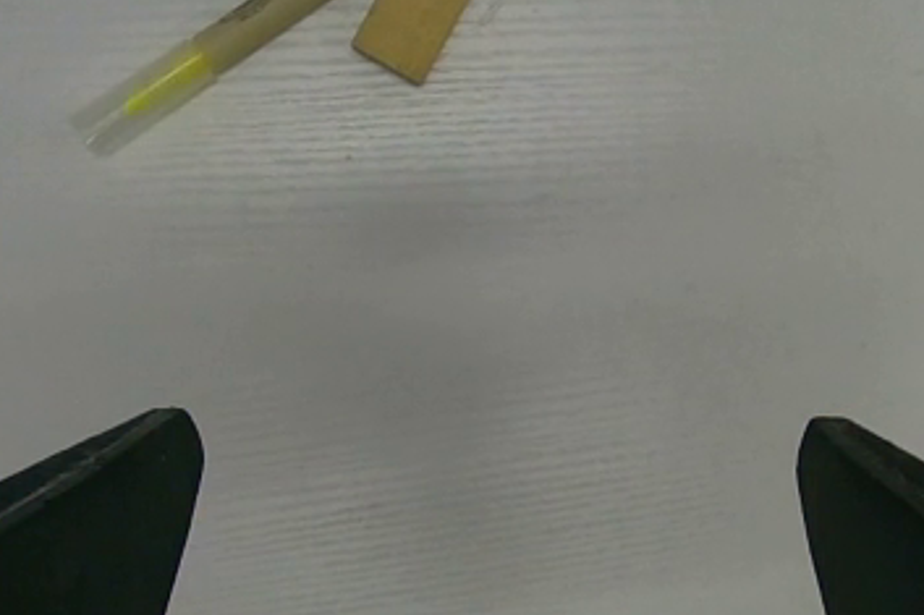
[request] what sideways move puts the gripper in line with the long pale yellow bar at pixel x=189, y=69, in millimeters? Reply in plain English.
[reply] To be in line with the long pale yellow bar at pixel x=189, y=69, the fingertips should slide 89 mm left.
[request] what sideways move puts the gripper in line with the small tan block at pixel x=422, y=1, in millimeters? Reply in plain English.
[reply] To be in line with the small tan block at pixel x=422, y=1, the fingertips should slide 26 mm left.
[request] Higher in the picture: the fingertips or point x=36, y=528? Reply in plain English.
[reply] The fingertips are higher in the picture.
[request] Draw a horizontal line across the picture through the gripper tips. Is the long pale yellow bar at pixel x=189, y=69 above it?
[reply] Yes.
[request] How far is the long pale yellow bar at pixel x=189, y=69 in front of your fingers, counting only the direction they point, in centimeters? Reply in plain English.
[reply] The approach depth from the fingertips to the long pale yellow bar at pixel x=189, y=69 is about 14.5 cm.
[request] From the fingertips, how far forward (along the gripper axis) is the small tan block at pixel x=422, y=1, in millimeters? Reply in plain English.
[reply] Along where the gripper points, the separation between its tips and the small tan block at pixel x=422, y=1 is 162 mm.
